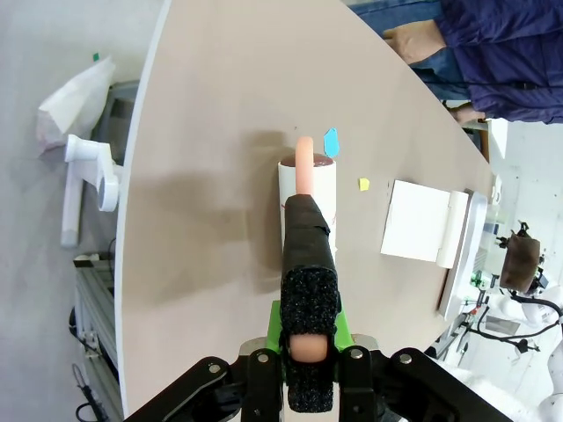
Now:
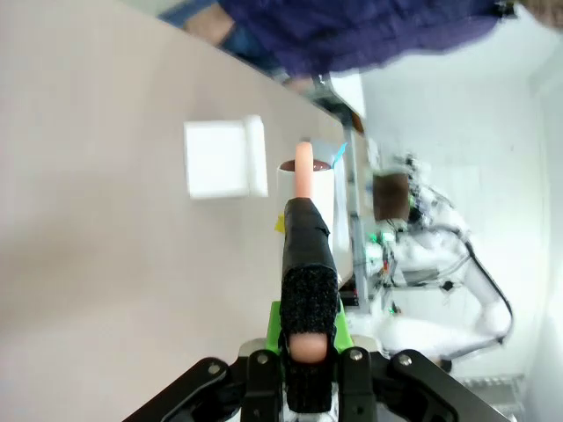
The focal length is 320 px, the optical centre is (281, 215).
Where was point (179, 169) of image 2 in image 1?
[381, 224]
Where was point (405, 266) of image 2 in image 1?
[492, 313]
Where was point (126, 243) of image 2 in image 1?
hidden
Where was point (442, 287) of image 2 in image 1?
[517, 344]
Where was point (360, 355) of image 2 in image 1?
on the gripper
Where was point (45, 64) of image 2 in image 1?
[287, 87]
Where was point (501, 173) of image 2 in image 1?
out of view
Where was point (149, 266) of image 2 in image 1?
hidden
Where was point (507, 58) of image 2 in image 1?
out of view
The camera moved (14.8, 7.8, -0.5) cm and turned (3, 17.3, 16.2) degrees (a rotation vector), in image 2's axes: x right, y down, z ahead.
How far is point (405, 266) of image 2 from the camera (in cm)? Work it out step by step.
In image 1: (492, 313)
Lens distortion: too large to triangulate
Estimated depth ~ 261.4 cm
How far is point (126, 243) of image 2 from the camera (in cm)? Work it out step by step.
In image 1: hidden, so can't triangulate
Estimated depth ~ 33.9 cm
